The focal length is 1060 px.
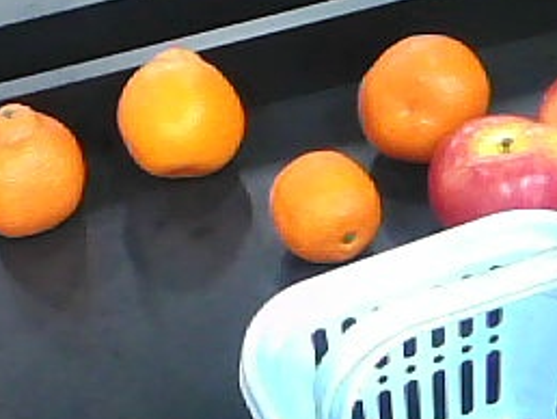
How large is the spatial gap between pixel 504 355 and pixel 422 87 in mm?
224

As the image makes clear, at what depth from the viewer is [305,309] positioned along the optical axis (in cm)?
50.9

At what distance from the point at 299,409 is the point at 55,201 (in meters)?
0.329

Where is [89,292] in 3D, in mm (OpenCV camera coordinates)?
(-131, 58, 735)

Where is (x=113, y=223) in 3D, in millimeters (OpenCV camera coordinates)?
(-122, 11, 786)

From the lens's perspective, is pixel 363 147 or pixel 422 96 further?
pixel 363 147

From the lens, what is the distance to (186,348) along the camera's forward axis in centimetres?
69.2

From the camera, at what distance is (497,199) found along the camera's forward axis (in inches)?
26.59

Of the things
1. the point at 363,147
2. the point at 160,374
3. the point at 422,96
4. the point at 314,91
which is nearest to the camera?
the point at 160,374

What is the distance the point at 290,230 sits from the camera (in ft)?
2.332

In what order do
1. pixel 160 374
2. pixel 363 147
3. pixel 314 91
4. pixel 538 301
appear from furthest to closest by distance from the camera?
1. pixel 314 91
2. pixel 363 147
3. pixel 160 374
4. pixel 538 301

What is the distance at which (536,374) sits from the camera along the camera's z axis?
607 mm

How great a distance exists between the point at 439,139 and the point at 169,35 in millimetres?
278

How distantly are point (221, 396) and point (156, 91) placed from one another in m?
0.230

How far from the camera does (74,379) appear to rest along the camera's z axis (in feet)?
2.227

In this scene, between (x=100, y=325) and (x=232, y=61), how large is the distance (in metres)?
0.244

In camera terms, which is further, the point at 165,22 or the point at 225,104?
the point at 165,22

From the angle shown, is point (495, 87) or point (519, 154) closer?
point (519, 154)

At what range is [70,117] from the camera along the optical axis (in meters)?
0.822

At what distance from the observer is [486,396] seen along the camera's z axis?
0.619 m

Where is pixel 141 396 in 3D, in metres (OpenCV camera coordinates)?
(-0.086, 0.118, 0.667)

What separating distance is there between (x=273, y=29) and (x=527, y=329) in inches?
13.59

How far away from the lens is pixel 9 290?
0.742 metres
